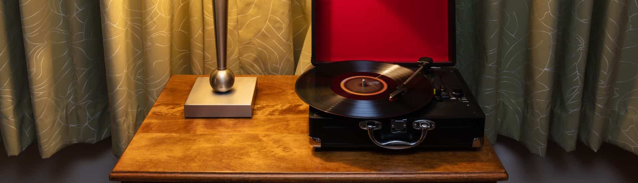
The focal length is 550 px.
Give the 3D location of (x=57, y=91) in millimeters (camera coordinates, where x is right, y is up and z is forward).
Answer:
(-731, 0, 1525)

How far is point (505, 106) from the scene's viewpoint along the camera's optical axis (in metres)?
1.59

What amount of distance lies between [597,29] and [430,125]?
0.80 m

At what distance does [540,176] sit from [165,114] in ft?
3.49

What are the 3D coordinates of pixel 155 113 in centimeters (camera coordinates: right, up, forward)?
(-35, -5, 115)

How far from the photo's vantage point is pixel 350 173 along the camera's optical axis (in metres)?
0.92

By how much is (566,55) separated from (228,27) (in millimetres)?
922

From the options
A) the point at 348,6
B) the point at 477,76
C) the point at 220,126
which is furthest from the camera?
the point at 477,76

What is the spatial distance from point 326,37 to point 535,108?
0.65 meters

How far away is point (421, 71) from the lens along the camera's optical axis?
116 centimetres

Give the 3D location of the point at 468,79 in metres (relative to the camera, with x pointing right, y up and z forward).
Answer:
(0.43, 0.04, 1.58)

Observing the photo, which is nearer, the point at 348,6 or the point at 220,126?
the point at 220,126

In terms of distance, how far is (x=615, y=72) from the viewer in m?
1.49

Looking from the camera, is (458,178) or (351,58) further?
(351,58)

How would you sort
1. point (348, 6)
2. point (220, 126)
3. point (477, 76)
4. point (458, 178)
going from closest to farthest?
1. point (458, 178)
2. point (220, 126)
3. point (348, 6)
4. point (477, 76)

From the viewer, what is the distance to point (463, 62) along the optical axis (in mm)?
1543

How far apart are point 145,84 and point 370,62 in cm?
71

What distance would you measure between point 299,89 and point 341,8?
1.10 feet

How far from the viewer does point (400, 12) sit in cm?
131

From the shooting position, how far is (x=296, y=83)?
1.09 metres

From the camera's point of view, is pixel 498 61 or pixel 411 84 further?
pixel 498 61

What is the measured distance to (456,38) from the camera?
151 centimetres

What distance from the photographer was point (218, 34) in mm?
1102
